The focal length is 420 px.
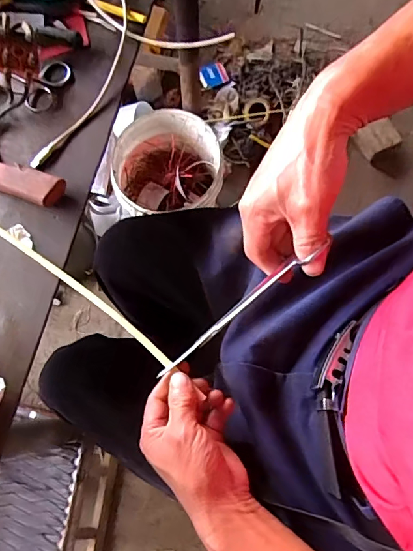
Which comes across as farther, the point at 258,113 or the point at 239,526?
the point at 258,113

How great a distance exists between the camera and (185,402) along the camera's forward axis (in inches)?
14.09

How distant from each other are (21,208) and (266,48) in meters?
1.065

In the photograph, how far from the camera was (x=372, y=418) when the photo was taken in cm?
32.5

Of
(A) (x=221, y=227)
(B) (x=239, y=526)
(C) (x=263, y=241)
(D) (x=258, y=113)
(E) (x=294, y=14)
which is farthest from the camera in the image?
(E) (x=294, y=14)

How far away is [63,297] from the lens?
1.075m

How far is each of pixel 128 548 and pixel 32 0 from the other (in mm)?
995

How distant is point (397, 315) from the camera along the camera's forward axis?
31.8cm

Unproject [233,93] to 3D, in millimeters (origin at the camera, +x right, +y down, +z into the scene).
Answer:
(64, -467, 1219)

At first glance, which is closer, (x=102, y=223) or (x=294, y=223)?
(x=294, y=223)

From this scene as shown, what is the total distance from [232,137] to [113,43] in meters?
0.684

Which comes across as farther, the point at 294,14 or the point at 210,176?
the point at 294,14

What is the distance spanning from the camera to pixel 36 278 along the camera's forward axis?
405mm

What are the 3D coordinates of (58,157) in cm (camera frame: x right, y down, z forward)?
(-15.8, -12.2, 45.7)

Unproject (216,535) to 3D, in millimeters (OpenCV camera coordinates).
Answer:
(9, 205, 308)

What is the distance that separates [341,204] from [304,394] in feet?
2.741

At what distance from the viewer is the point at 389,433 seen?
0.283 m

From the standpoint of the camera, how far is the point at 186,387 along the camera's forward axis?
36.6cm

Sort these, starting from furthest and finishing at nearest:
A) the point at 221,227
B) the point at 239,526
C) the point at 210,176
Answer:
the point at 210,176 → the point at 221,227 → the point at 239,526

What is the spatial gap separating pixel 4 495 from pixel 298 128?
28.53 inches

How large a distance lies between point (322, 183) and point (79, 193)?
246 millimetres

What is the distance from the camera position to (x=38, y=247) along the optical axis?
1.381ft

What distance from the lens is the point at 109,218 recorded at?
1.133 m
